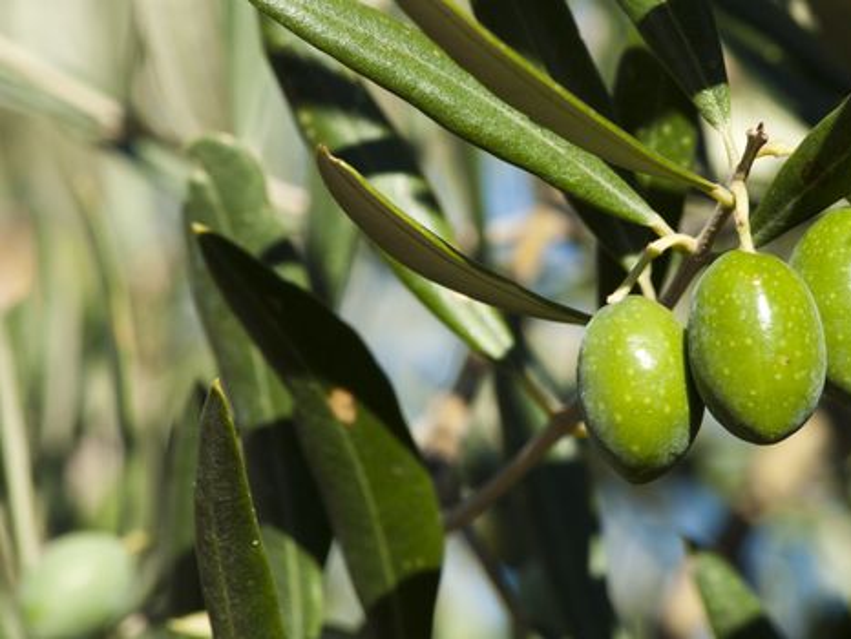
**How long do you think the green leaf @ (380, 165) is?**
Approximately 5.9cm.

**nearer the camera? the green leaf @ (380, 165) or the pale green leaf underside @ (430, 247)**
The pale green leaf underside.

